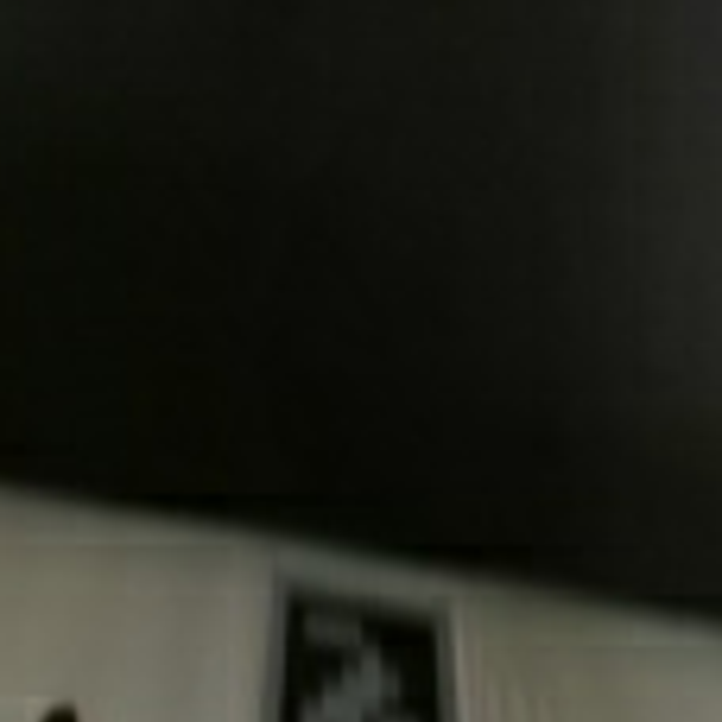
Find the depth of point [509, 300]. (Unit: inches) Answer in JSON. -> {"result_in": 6}
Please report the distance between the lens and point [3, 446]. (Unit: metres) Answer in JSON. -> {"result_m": 0.15}
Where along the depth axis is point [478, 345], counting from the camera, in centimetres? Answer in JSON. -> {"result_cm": 15}
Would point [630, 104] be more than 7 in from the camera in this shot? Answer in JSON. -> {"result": false}
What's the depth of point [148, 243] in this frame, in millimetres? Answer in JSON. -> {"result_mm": 140}
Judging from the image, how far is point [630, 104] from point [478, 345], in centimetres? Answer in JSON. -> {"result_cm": 3}
